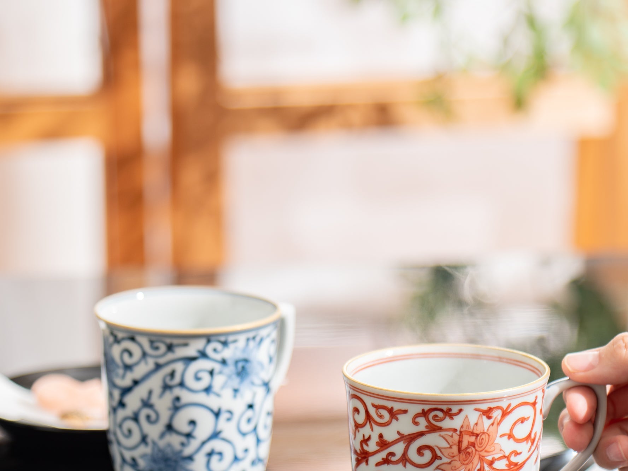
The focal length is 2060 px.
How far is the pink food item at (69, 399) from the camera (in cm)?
107.5
